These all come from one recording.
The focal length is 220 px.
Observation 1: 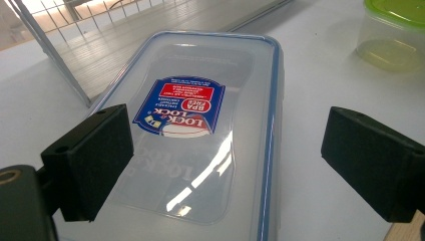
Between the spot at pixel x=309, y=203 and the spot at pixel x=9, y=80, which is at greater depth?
The spot at pixel x=9, y=80.
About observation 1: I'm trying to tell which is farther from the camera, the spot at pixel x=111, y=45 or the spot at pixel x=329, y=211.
The spot at pixel x=111, y=45.
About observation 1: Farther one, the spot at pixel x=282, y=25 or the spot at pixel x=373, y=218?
The spot at pixel x=282, y=25.
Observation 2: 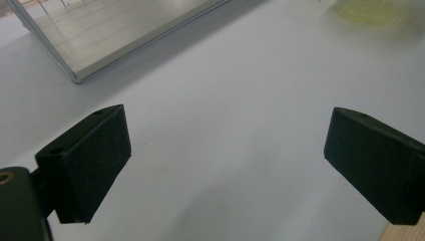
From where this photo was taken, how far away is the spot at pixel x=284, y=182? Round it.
~0.15 metres.
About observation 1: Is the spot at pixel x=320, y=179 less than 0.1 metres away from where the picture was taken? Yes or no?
No.
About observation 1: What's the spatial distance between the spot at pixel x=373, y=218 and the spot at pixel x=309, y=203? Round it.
~0.04 metres.
